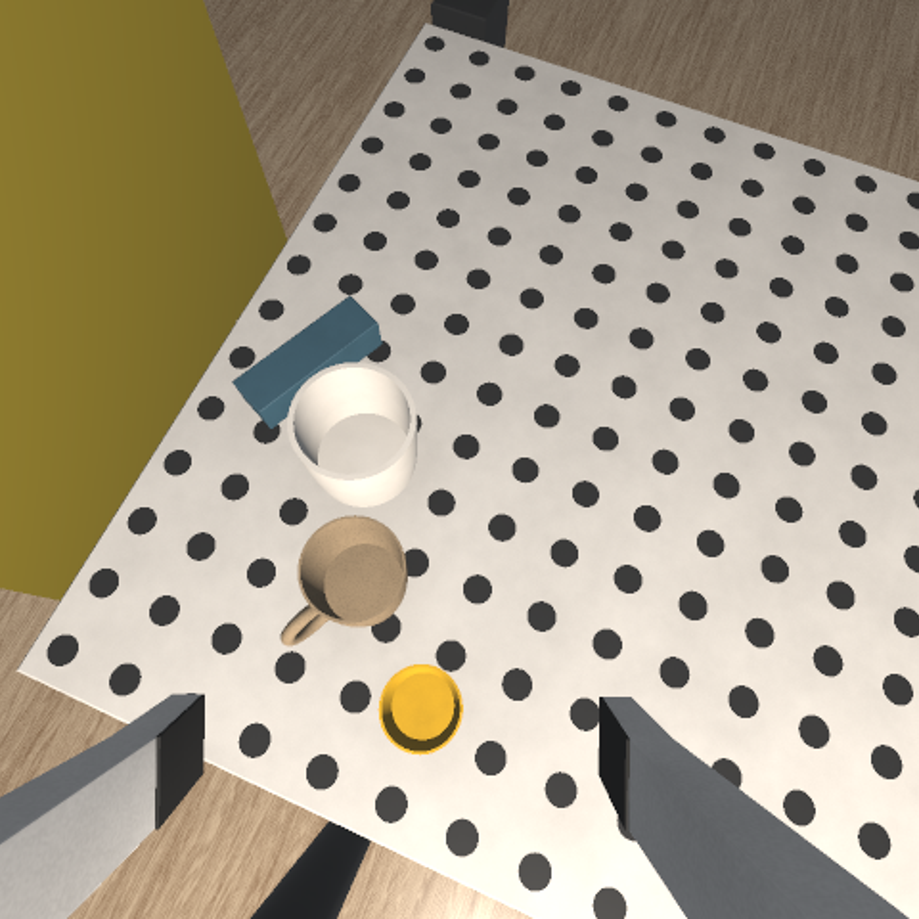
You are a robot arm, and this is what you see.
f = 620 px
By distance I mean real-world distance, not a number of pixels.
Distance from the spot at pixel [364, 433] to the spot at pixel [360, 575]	12.5 centimetres
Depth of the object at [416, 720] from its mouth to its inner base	5.0 centimetres
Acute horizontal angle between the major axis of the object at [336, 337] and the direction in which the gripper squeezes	43°
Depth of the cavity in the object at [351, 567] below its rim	7.2 centimetres
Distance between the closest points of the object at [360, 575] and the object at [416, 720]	3.8 centimetres
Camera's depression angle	70°
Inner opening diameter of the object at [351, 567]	7.2 centimetres
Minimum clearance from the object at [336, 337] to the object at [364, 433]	3.0 centimetres
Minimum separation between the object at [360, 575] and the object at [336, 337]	12.6 centimetres
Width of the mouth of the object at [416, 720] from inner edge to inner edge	5.4 centimetres
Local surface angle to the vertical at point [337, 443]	90°
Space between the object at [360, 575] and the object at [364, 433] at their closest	2.4 centimetres
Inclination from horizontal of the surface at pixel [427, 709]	0°
